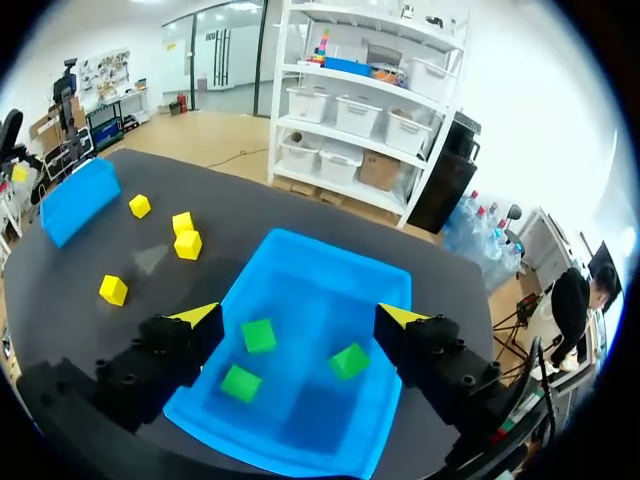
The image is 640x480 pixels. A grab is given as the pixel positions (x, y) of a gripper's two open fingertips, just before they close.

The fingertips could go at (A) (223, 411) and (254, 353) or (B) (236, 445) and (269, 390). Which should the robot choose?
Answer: A

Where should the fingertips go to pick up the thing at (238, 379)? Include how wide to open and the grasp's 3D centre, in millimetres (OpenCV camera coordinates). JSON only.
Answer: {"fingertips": [[220, 372], [266, 397]], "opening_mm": 53, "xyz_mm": [-65, 154, 166]}

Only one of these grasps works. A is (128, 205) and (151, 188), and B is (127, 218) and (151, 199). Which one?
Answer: B

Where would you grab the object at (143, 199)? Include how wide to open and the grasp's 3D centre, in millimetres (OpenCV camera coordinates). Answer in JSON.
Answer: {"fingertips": [[128, 221], [152, 199]], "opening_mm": 70, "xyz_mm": [-324, -45, 316]}

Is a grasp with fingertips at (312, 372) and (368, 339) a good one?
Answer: Yes

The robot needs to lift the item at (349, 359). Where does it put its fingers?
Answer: [[324, 377], [363, 344]]

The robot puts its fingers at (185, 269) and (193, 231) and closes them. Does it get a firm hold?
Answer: Yes

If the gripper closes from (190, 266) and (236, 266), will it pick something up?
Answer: No

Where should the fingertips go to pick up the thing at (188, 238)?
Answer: [[170, 250], [209, 251]]

